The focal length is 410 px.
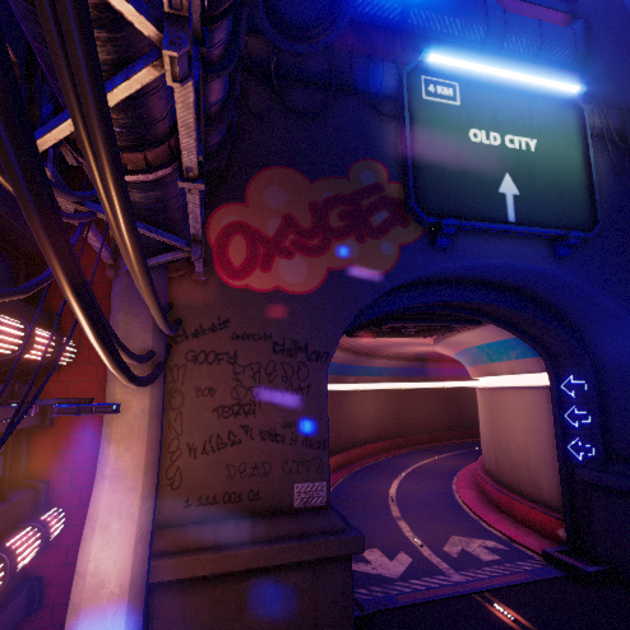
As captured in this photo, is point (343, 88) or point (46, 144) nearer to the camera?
point (46, 144)

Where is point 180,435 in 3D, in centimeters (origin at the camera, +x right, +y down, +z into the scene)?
(-349, 315, 1067)

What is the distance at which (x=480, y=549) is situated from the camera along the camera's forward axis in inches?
766

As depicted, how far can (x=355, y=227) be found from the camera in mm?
12996

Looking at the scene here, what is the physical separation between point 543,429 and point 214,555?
1865 cm

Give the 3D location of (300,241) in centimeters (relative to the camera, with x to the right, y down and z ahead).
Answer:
(-42, -221, 1246)

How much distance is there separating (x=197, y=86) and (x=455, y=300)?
13168 mm

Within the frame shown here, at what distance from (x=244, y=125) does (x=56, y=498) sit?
1205 cm

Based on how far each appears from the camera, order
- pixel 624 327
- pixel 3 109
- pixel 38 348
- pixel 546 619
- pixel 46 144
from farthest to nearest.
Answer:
pixel 624 327, pixel 546 619, pixel 38 348, pixel 46 144, pixel 3 109

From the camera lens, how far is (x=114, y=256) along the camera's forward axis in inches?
371

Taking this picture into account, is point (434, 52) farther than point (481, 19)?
No

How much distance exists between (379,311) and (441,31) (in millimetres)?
12631

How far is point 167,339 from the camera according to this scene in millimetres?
11018

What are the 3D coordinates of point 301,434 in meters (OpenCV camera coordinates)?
(-0.36, 3.37, 11.42)

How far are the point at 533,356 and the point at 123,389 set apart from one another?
65.4ft

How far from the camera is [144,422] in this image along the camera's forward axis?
29.1 feet

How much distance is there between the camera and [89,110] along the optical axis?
9.93 ft

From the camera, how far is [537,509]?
20.9 meters

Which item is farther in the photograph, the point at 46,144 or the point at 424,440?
the point at 424,440

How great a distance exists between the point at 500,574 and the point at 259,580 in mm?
12218

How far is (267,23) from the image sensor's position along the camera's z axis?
34.3 ft

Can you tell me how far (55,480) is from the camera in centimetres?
1156

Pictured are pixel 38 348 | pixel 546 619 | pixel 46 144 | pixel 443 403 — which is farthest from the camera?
pixel 443 403
